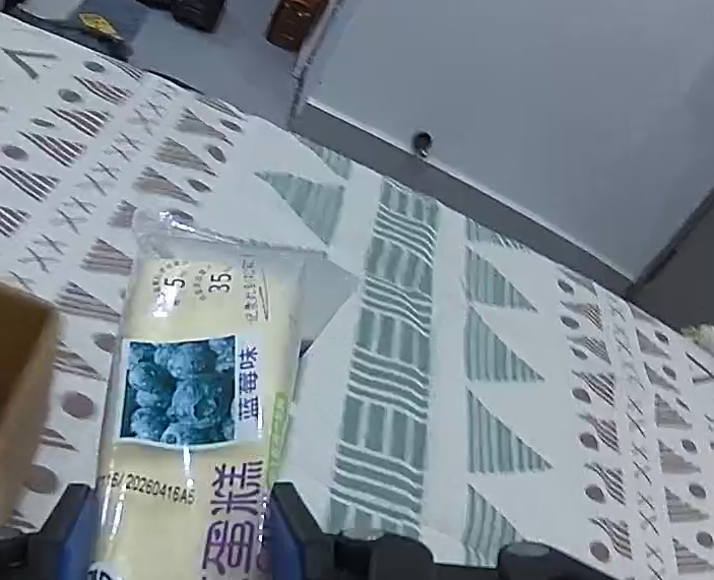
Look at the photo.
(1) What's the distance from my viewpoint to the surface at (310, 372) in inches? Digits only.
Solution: 16.9
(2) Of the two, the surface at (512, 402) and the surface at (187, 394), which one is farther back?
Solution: surface at (512, 402)
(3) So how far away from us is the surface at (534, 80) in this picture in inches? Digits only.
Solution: 58.7
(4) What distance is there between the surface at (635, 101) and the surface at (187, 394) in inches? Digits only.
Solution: 60.7
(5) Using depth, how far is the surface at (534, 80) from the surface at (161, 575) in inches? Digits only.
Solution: 59.2
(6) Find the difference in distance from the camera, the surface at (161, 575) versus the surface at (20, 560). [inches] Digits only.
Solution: 1.3
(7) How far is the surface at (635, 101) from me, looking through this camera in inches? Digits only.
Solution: 58.6
